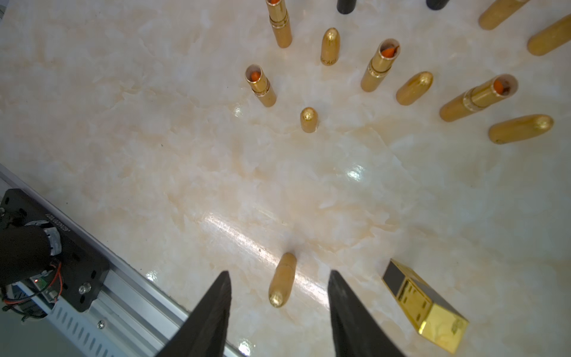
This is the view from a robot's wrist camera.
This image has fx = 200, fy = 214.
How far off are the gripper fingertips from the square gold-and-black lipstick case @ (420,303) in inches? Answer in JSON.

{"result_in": 4.7}

